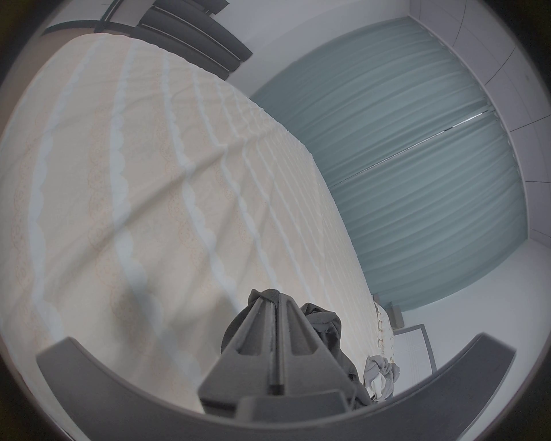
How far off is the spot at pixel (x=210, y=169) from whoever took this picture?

It's 18.8 centimetres away.

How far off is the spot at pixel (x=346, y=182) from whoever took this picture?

It's 138.5 centimetres away.

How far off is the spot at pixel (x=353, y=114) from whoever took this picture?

It's 122.0 centimetres away.

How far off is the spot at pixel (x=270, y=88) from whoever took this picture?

It's 156.9 centimetres away.

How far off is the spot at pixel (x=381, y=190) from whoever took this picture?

It's 123.9 centimetres away.

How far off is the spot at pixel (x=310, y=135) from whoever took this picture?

It's 147.6 centimetres away.

